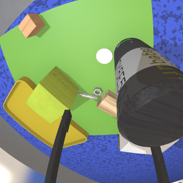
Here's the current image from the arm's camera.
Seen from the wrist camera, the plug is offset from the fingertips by three centimetres to the left.
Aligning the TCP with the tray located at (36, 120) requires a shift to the left.
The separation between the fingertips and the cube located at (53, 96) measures seven centimetres.
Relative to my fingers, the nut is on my left.
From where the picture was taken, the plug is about twenty centimetres away.
